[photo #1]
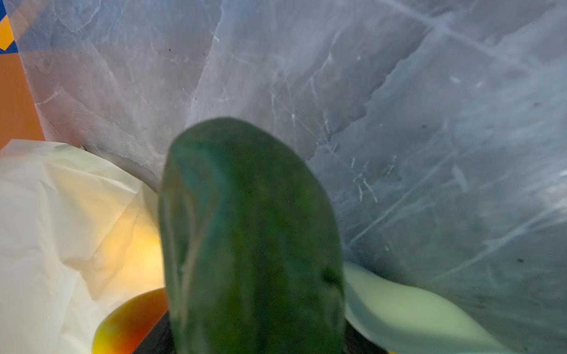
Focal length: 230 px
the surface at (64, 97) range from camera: 24.1 cm
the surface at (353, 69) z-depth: 9.9 cm
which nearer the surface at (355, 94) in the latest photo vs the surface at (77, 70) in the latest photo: The surface at (355, 94) in the latest photo
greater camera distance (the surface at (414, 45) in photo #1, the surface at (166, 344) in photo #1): The surface at (414, 45) in photo #1
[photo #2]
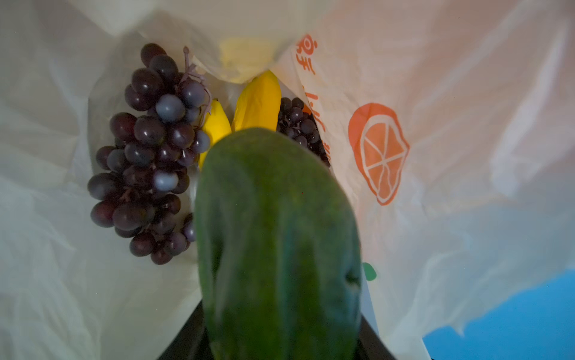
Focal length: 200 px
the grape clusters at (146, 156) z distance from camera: 14.4 cm
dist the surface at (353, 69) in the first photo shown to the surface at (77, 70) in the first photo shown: 24.9 cm
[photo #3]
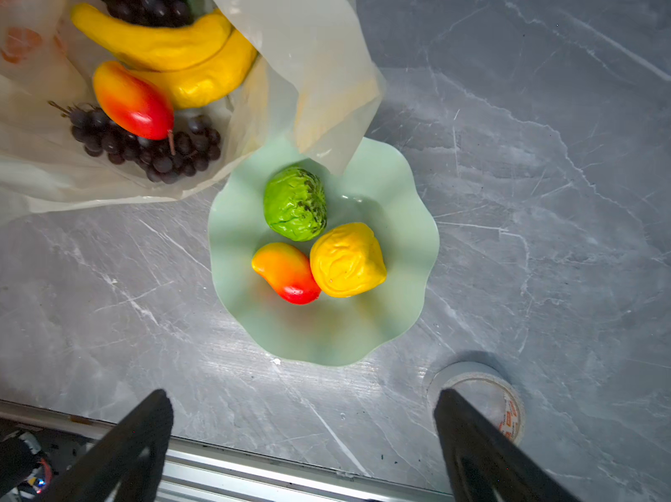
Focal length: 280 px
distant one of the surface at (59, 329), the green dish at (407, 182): The surface at (59, 329)
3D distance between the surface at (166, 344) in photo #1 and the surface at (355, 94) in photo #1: 10.9 cm
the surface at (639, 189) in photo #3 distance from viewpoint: 31.1 cm
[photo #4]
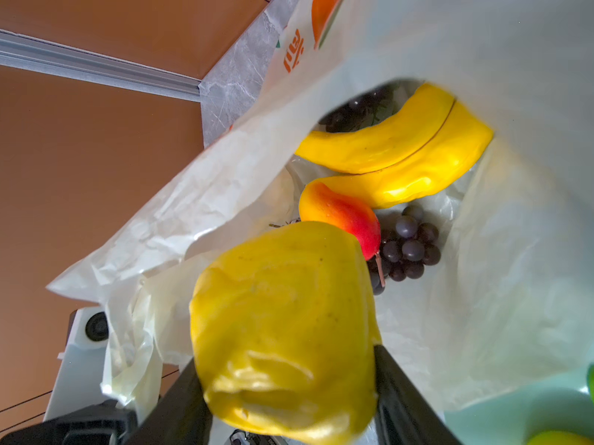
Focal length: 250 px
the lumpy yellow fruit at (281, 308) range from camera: 7.4 cm
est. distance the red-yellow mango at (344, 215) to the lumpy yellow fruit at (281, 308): 13.9 cm
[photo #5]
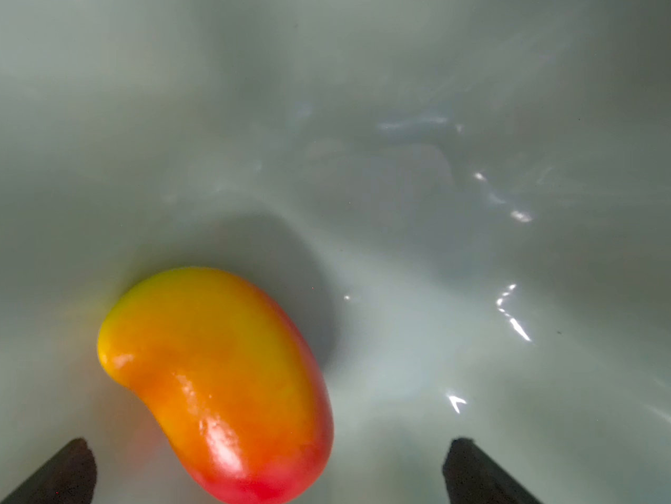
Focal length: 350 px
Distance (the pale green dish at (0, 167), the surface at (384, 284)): 11.6 cm
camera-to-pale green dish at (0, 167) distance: 5.8 cm
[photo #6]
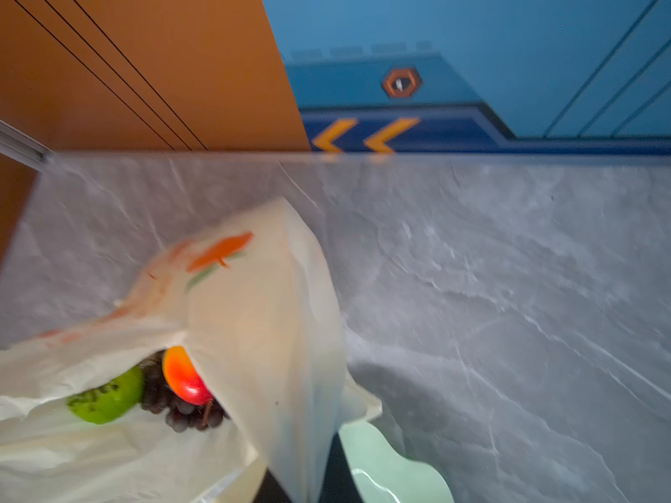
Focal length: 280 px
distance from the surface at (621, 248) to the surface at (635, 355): 11.3 cm
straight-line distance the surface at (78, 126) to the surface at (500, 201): 71.6 cm
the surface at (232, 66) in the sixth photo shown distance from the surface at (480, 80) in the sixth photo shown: 28.8 cm
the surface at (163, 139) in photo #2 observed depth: 14.8 cm
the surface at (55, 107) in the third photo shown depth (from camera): 26.5 cm
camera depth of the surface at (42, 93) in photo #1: 26.8 cm
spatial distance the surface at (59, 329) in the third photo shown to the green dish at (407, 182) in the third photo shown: 51.2 cm
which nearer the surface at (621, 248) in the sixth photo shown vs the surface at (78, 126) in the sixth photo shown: The surface at (621, 248) in the sixth photo shown
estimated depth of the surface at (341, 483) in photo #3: 36.6 cm
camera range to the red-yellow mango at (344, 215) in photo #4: 20.3 cm
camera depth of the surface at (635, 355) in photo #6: 33.5 cm
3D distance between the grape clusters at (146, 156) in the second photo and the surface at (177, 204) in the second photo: 5.1 cm
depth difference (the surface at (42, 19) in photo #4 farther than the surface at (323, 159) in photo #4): 18.1 cm
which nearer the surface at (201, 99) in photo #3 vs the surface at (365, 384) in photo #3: The surface at (201, 99) in photo #3
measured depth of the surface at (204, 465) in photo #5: 9.4 cm
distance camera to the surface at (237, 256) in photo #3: 30.0 cm
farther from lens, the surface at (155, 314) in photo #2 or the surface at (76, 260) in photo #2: The surface at (155, 314) in photo #2
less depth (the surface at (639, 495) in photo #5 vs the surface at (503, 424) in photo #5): The surface at (639, 495) in photo #5
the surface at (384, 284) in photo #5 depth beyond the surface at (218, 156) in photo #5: 3.7 cm
